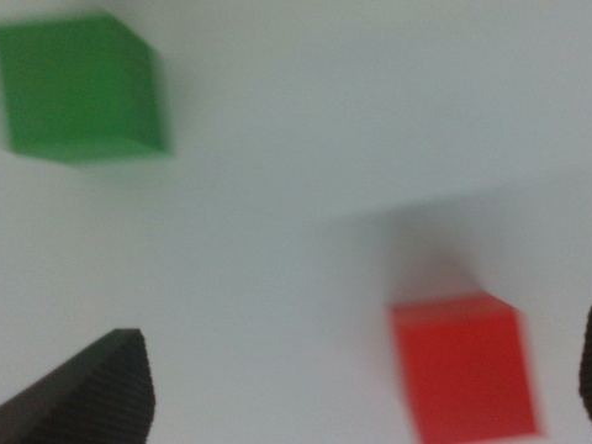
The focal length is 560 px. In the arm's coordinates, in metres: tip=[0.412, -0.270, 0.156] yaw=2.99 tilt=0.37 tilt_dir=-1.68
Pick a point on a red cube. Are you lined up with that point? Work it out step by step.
Red cube: at (458, 333)
Where the gripper would land: (360, 280)
Error right in the picture ≈ 0.036 m
Error up in the picture ≈ -0.016 m
Picture right, in the arm's axes = (cos(yaw), sin(yaw)) = (cos(2.99), sin(2.99)) = (-0.989, 0.151)
Picture up, in the arm's axes = (-sin(yaw), cos(yaw)) = (-0.151, -0.989)
Move = error right × picture right + error up × picture up = 0.036 × (-0.989, 0.151) + (-0.016) × (-0.151, -0.989) = (-0.033, 0.021) m
Target = tip + move = (0.412, -0.270) + (-0.033, 0.021) = (0.379, -0.249) m
Length of the move = √((-0.033)² + 0.021²) = 0.039 m
Lined up (within 0.02 m)? 0.039 ≥ 0.02, so no
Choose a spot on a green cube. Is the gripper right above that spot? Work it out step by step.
Green cube: at (77, 63)
Where the gripper would land: (360, 280)
Error right in the picture ≈ -0.101 m
Error up in the picture ≈ 0.091 m
Picture right, in the arm's axes = (cos(yaw), sin(yaw)) = (cos(2.99), sin(2.99)) = (-0.989, 0.151)
Picture up, in the arm's axes = (-sin(yaw), cos(yaw)) = (-0.151, -0.989)
Move = error right × picture right + error up × picture up = -0.101 × (-0.989, 0.151) + 0.091 × (-0.151, -0.989) = (0.086, -0.105) m
Target = tip + move = (0.412, -0.270) + (0.086, -0.105) = (0.498, -0.375) m
Length of the move = √(0.086² + (-0.105)²) = 0.136 m
Lined up (within 0.02 m)? 0.136 ≥ 0.02, so no
